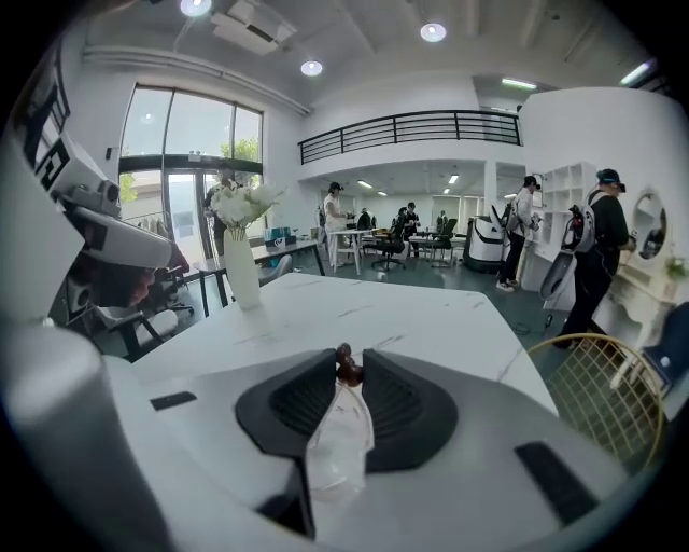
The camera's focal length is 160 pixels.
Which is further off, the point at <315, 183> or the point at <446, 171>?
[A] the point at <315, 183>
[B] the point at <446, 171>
[A]
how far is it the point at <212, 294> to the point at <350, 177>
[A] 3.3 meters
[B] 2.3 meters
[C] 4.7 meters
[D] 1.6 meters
[C]
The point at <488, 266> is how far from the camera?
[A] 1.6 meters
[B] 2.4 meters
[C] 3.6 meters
[B]
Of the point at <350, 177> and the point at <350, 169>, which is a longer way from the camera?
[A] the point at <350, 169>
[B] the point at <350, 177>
[B]
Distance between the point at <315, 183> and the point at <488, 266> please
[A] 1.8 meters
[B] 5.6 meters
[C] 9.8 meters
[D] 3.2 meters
[B]
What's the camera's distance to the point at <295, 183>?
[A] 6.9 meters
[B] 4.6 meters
[B]
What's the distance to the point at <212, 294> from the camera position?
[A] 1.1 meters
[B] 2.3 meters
[B]
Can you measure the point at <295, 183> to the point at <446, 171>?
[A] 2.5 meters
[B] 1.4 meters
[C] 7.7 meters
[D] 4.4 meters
[D]
